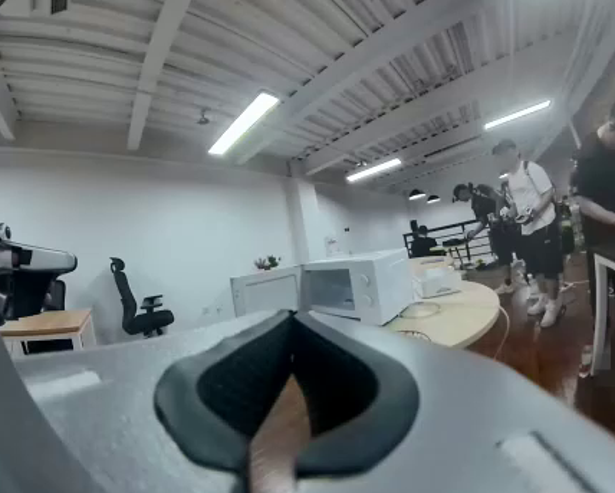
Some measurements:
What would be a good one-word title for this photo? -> Workspace
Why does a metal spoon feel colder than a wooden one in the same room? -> Metal conducts heat away from your hand faster than wood does, so it feels colder even at the same temperature.
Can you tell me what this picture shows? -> A wide, warped view of a white-walled room with a microwave on a table, a black office chair on the left and several people standing on the right.
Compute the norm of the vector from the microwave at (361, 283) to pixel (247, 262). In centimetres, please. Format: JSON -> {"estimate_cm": 288}
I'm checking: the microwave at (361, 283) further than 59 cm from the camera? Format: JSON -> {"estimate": true}
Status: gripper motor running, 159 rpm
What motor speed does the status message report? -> The status message reports a motor speed of 159 rpm.
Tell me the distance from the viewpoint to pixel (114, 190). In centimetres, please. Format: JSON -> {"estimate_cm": 209}
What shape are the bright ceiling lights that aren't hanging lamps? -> Long, thin rectangles
